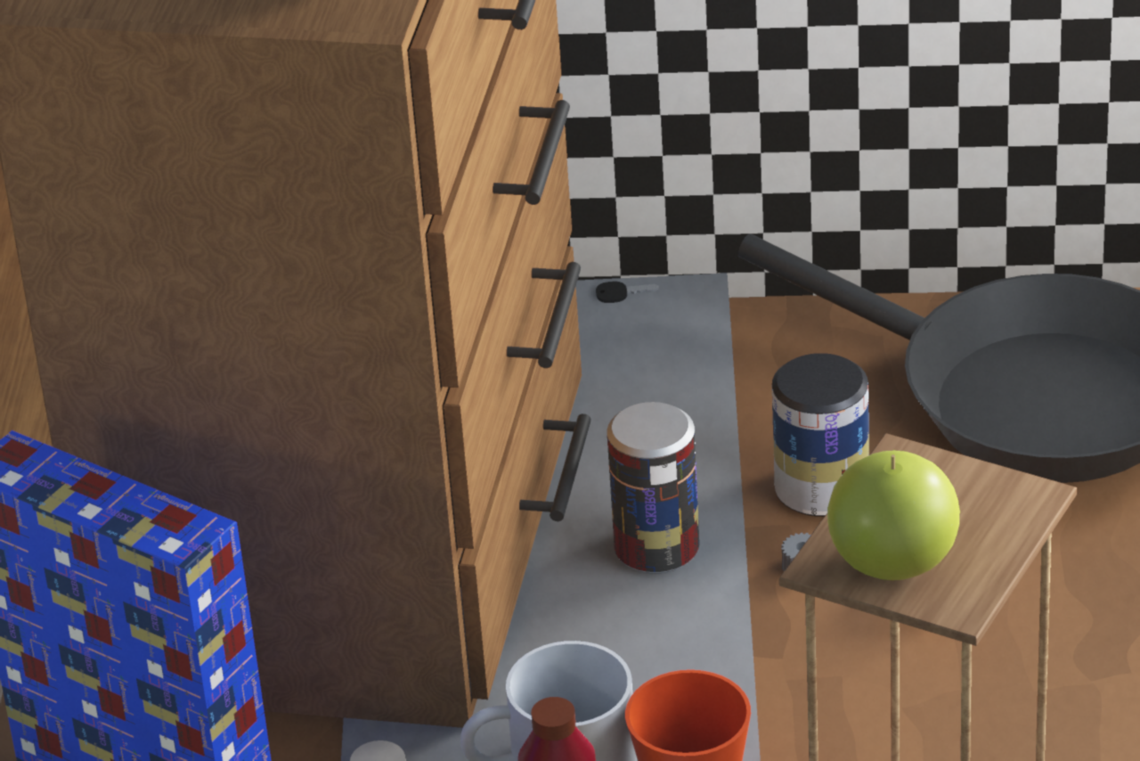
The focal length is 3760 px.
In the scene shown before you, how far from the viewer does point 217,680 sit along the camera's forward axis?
2519 mm

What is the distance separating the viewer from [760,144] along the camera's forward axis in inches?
130.15

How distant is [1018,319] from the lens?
308.7 cm

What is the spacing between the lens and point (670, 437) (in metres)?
2.820

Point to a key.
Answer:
(620, 290)

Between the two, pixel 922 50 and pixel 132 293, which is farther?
pixel 922 50

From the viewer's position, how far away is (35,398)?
424.1cm

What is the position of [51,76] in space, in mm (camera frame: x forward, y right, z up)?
(2459, -340, 199)

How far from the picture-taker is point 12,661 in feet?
8.617

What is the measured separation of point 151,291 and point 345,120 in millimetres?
212

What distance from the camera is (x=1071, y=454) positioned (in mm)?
2964

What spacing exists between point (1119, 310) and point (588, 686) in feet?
2.038

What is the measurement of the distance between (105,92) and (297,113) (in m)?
0.129

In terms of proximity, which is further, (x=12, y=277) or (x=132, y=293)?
(x=12, y=277)

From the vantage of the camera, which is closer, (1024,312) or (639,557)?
(639,557)

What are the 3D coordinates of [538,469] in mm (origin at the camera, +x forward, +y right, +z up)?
(2899, -24, -68)

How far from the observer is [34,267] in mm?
2562

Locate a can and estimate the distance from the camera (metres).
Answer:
(653, 487), 2.826 metres

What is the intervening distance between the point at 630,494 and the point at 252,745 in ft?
1.316
